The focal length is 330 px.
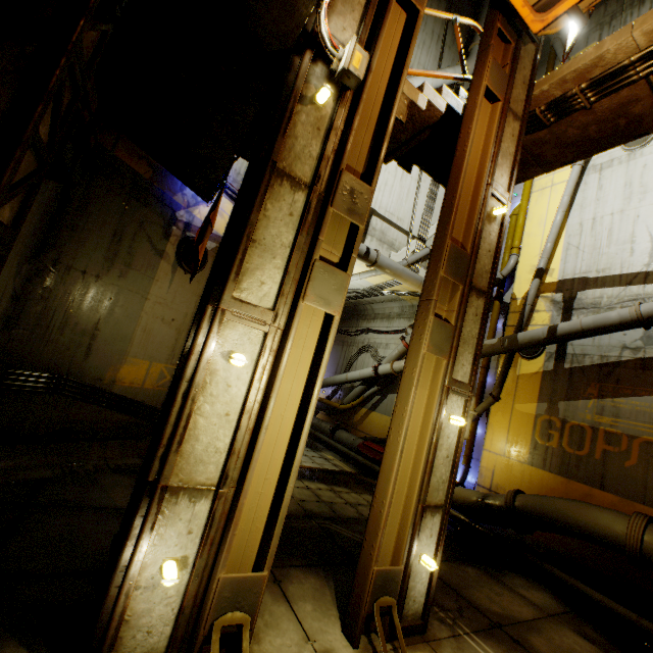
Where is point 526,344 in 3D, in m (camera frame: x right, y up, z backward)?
(5.47, -0.49, -8.91)

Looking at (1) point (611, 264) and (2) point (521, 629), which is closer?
(2) point (521, 629)

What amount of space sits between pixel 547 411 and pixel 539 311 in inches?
119

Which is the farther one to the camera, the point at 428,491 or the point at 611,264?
the point at 611,264

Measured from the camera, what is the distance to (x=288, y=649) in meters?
3.26

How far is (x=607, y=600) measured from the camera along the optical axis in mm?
5793

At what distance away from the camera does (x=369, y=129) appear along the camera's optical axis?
386 centimetres

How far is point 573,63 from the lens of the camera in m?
5.00

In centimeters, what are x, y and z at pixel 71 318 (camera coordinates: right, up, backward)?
(-426, 13, -546)

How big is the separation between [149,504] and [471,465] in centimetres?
1074

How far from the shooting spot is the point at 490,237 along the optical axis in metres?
4.85

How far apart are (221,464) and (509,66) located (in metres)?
6.74

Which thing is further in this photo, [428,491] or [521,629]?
[521,629]

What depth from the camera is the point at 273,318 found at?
309 centimetres

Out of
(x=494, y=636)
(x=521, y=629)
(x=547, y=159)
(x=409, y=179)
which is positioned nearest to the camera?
(x=494, y=636)

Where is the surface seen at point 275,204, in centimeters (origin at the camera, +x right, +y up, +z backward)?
(-49, 118, -317)

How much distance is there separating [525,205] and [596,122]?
236 inches

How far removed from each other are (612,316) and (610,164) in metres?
5.45

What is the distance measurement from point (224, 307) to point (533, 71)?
642 centimetres

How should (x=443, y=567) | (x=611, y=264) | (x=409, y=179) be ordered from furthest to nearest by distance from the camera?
(x=409, y=179)
(x=611, y=264)
(x=443, y=567)

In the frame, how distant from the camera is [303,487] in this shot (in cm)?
813

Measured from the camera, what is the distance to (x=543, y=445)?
884 centimetres

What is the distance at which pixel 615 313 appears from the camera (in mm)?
7398
